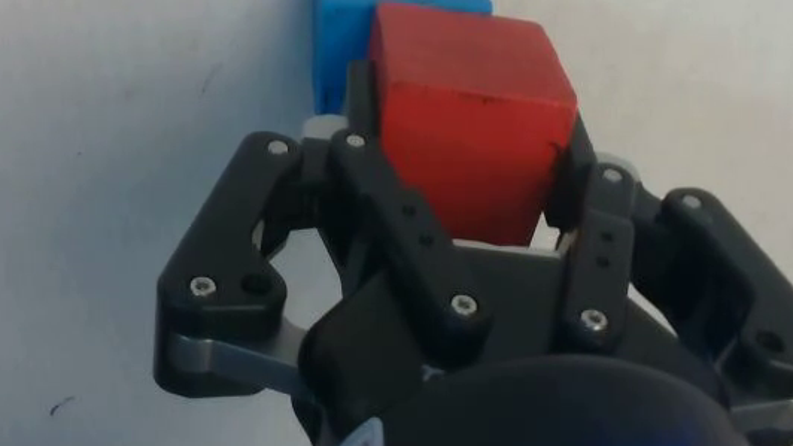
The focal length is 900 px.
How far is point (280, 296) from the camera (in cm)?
15.1
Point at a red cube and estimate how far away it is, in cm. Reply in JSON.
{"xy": [476, 93], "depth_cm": 20.8}
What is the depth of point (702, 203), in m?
0.191
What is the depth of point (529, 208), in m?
0.223
